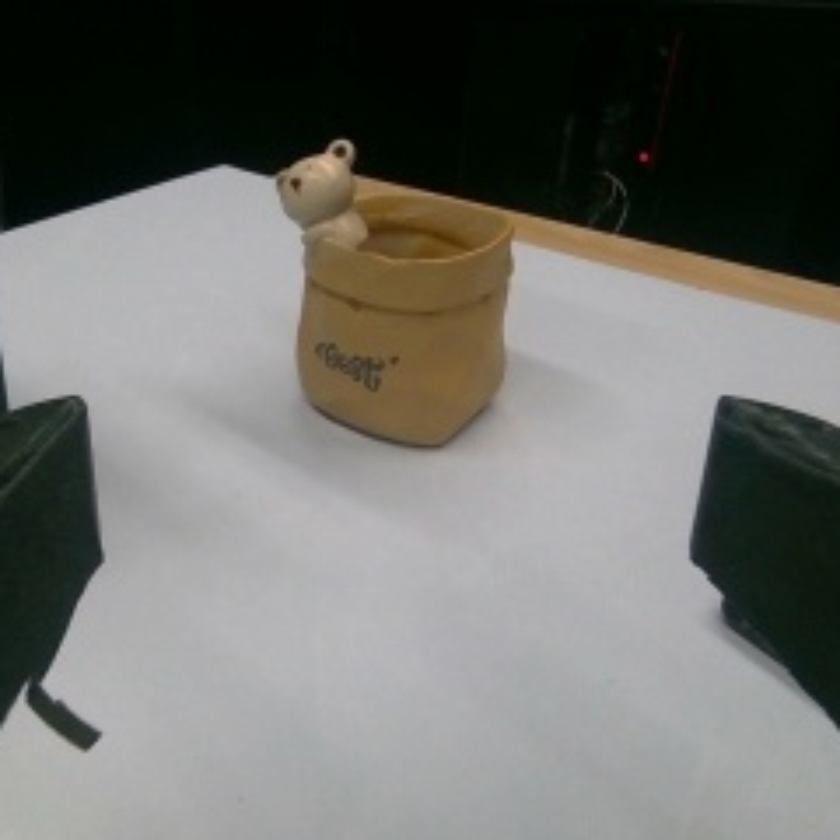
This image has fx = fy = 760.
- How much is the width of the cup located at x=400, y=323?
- around 7.5 centimeters
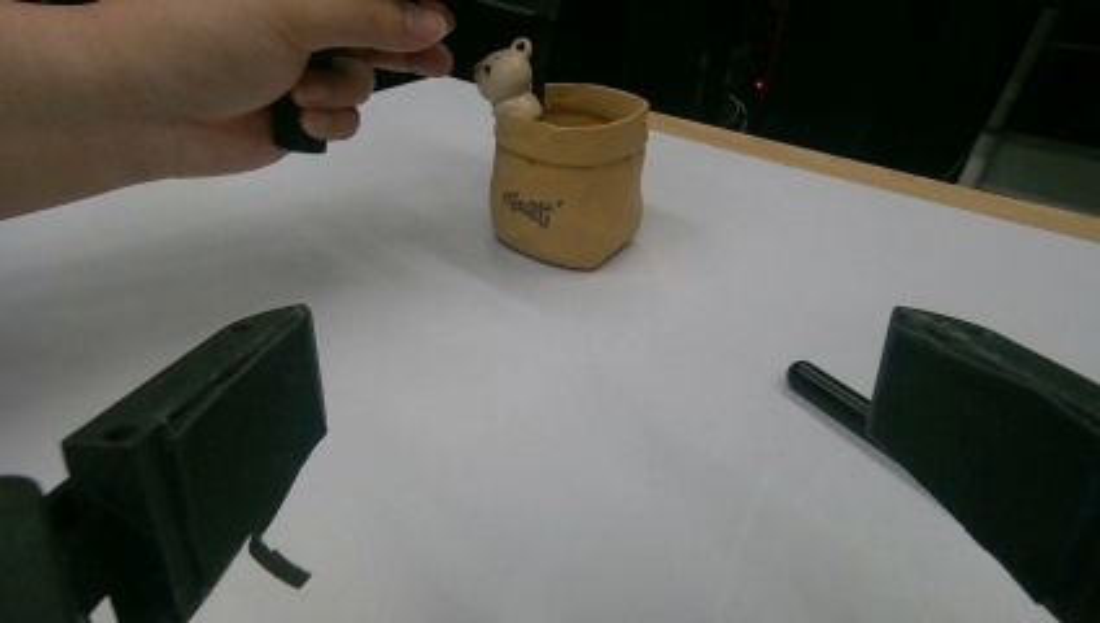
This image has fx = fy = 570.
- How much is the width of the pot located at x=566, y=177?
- around 7.4 centimeters
